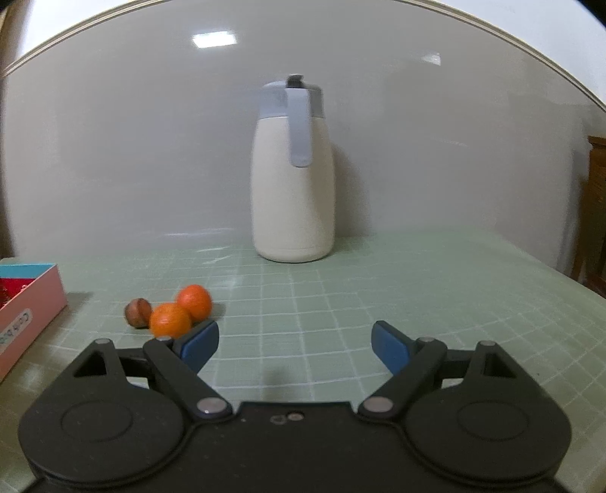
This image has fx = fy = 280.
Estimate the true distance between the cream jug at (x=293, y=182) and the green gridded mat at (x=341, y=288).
About 6.0 inches
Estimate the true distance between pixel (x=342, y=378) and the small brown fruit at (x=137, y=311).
About 7.9 inches
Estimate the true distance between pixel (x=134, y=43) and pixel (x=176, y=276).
About 19.1 inches
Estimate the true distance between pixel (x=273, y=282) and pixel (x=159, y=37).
About 20.6 inches
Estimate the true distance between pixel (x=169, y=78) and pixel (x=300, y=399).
About 21.7 inches
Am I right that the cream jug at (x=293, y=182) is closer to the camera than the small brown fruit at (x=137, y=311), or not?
No
